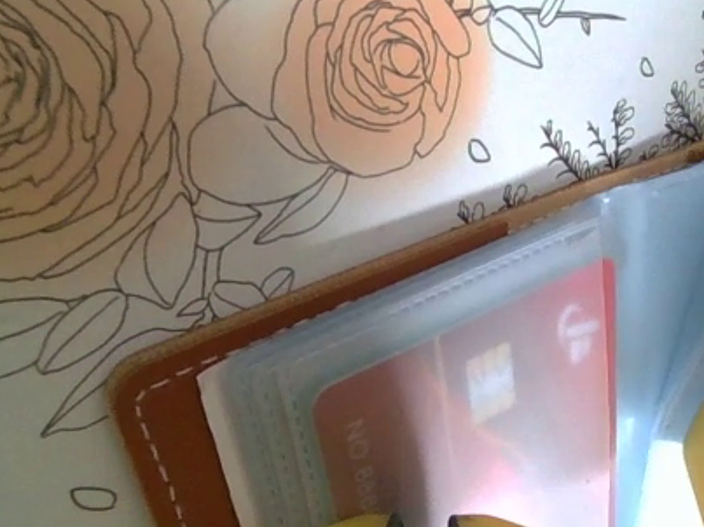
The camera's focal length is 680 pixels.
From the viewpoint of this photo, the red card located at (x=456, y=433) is 3.7 inches away.
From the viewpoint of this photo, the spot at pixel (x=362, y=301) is 3.5 inches away.
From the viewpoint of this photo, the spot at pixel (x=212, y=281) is 3.1 inches away.
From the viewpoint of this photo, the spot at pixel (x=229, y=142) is 3.0 inches away.
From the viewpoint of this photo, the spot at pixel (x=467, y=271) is 3.6 inches away.
